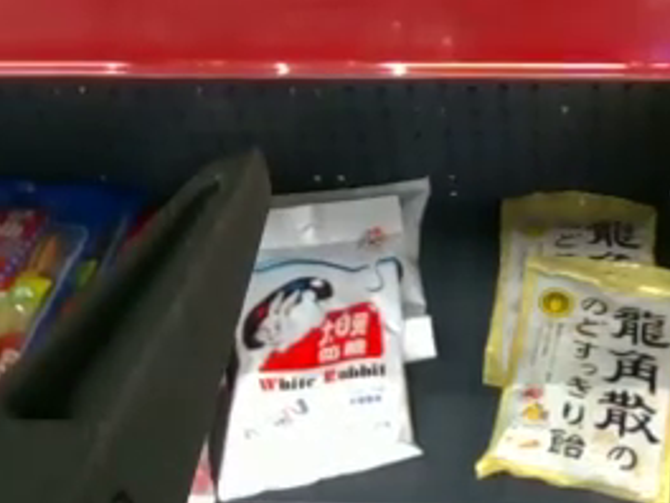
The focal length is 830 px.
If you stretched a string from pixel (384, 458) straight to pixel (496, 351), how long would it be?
Close to 11.2 cm.
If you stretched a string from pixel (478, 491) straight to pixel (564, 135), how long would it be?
Close to 28.8 cm.
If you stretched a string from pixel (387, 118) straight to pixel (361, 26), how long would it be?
Close to 42.7 cm.
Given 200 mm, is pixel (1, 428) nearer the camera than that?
Yes
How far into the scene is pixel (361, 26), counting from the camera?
Close to 26.3 cm.
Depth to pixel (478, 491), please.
56.4 cm from the camera.
